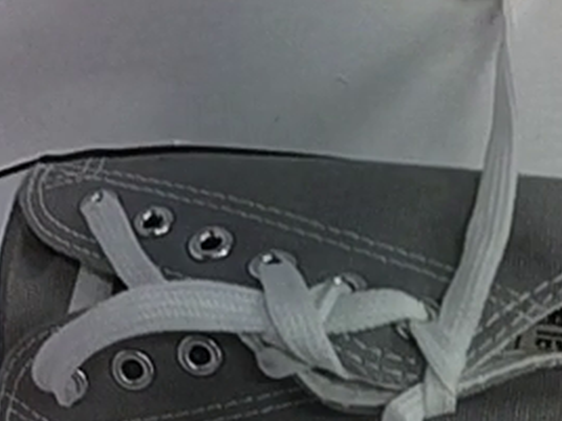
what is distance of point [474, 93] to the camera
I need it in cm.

19.7 centimeters

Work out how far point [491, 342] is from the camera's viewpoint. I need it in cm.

12.1 centimeters

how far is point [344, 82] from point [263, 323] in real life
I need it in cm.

10.0 centimeters

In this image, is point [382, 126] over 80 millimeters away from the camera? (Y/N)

Y

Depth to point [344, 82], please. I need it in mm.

207 millimeters

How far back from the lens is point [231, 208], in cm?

15.7 centimeters

